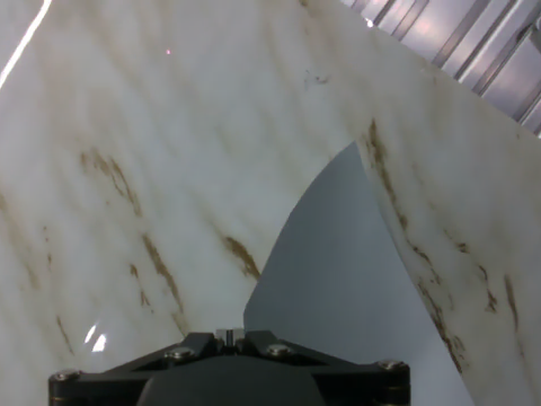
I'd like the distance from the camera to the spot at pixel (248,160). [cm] The spot at pixel (248,160) sits about 43.4 centimeters away.
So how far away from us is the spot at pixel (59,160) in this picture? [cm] The depth is 43.6 centimeters.
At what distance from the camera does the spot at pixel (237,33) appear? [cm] 42.2 centimeters, roughly.
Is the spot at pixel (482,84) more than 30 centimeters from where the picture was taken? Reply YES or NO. YES
